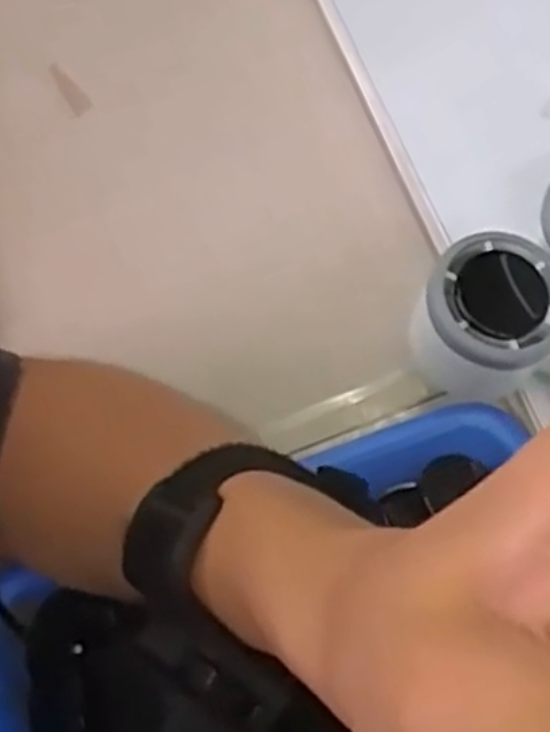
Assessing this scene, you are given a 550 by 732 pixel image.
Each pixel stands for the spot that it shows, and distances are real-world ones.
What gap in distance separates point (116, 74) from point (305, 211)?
5.82 inches

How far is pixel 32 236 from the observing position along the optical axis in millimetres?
557

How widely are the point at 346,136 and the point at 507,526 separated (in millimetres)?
421

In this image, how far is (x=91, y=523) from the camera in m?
0.35

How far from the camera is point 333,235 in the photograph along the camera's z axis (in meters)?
0.55

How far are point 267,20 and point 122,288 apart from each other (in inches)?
7.53

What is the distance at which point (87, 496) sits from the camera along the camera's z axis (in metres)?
0.35

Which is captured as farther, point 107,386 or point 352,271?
point 352,271

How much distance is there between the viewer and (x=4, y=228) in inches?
21.65

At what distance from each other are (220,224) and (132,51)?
127mm

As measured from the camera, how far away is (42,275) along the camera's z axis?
1.828 ft

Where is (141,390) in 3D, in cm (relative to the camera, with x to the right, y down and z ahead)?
(-5.0, 0.8, 36.7)

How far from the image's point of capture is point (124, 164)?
22.19 inches

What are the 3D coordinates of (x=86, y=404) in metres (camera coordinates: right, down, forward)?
(-0.069, 0.013, 0.363)

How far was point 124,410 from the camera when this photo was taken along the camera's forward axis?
0.36 m

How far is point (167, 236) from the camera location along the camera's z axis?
1.834ft

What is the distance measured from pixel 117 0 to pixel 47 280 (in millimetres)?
192

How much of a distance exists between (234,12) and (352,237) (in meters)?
0.17

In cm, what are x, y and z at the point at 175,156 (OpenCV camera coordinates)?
(-6.1, -12.9, 56.9)

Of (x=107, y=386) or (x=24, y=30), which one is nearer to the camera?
(x=107, y=386)
